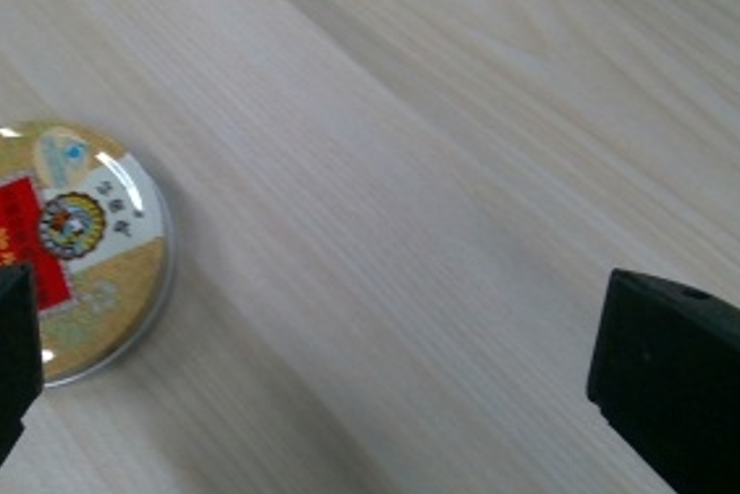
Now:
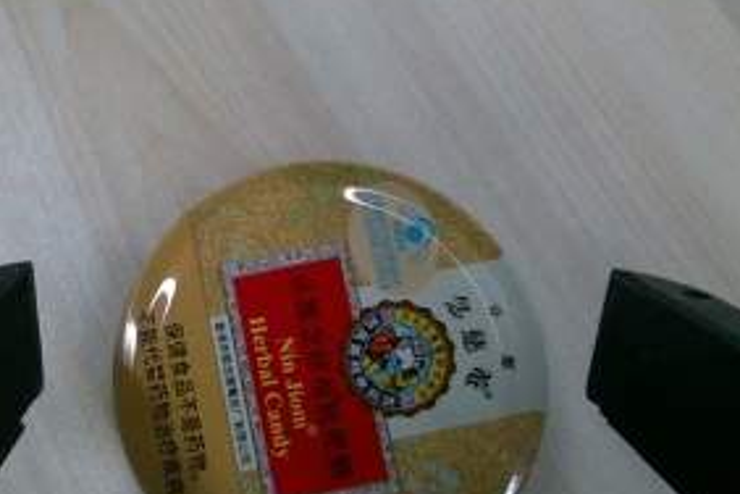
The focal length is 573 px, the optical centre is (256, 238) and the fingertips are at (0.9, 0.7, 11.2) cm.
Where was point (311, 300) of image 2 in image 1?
[13, 203]
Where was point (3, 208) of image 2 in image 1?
out of view
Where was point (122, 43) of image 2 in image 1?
out of view
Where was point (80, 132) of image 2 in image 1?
out of view
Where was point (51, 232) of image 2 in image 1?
out of view
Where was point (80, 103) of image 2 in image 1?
out of view
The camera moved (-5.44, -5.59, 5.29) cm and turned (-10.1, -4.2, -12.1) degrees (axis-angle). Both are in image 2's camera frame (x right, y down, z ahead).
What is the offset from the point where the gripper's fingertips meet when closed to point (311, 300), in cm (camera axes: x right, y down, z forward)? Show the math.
Same point in image 1: (13, 203)
Lens distortion: small
Without the rotation = (13, 203) rotated by (10.1, 4.2, 12.1) degrees = (77, 56)
Disparity in y = 56 − 300 = -244 px
Pixels from centre = 56 − 238 = -182 px
Depth = (focal length × move down − pixels from centre × move ahead) ÷ disparity = (573 × (-5.59) − (-182) × 5.29) ÷ (-244) = (-3203.07 − (-962.78)) ÷ (-244) = -2240.29 ÷ (-244) = 9.2 cm
Right of the camera = (x − centre x) × depth ÷ focal length = (311 − 256) × 9.2 ÷ 573 = 0.9 cm
Down from the camera = (y − centre y) × depth ÷ focal length = (300 − 238) × 9.2 ÷ 573 = 1.0 cm
From the fingertips = (right, down, depth) − fingertips = (0.9, 1.0, 9.2) − (0.9, 0.7, 11.2) = (0.0, 0.3, -2.0) cm
Would the fingertips close on that exact spot? yes
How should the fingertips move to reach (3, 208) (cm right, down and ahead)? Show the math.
Same point in image 1: out of view, so can't triangulate
Estimated depth ≈ 12.0 cm
Right of the camera = (x − centre x) × depth ÷ focal length = (3 − 256) × 12.0 ÷ 573 = -5.3 cm
Down from the camera = (y − centre y) × depth ÷ focal length = (208 − 238) × 12.0 ÷ 573 = -0.6 cm
From the fingertips = (right, down, depth) − fingertips = (-5.3, -0.6, 12.0) − (0.9, 0.7, 11.2) = (-6.2, -1.3, 0.8) cm
Would the fingertips close on that exact spot? no
